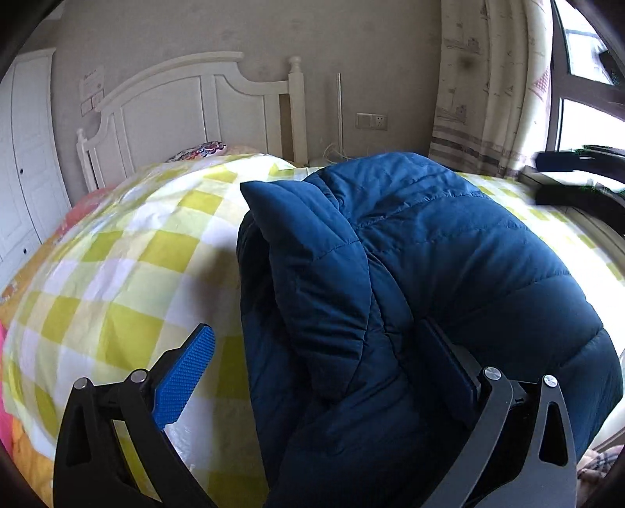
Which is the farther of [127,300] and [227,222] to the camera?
[227,222]

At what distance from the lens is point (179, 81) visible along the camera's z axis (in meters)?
0.819

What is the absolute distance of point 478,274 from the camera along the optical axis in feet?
0.344

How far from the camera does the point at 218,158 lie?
1.535ft

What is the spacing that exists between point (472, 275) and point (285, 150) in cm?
115.9

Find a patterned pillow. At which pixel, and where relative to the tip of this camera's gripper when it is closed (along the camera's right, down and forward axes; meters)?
(199, 151), offset (-0.475, -0.478, 0.716)

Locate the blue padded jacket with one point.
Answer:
(449, 266)

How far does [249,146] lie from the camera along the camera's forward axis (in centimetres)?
107.8

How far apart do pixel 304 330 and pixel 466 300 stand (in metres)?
0.083

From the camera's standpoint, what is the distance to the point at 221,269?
239mm

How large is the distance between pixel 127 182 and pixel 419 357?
2.043 feet

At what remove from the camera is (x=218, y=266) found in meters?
0.240

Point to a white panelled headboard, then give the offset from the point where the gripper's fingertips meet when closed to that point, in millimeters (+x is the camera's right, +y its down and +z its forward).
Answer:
(188, 106), offset (-638, -802, 784)

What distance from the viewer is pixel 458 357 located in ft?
0.242

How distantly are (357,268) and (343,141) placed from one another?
3.815 ft

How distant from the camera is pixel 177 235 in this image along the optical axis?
242mm

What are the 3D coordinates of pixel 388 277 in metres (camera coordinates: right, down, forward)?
(0.037, 0.009, 0.117)

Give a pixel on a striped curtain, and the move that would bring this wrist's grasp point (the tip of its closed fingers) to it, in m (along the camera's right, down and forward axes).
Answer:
[488,98], offset (0.635, -0.620, 0.429)

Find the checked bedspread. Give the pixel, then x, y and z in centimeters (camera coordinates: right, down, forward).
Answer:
[129, 266], at (-18.8, 0.8, 19.2)

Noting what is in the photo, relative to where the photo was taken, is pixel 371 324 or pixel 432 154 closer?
pixel 371 324

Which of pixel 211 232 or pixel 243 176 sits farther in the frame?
pixel 243 176

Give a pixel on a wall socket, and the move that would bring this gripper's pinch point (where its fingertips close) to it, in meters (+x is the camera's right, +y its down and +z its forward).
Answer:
[371, 120], offset (0.285, -0.728, 0.922)

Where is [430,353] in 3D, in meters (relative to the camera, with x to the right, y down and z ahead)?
(0.050, 0.041, 0.091)
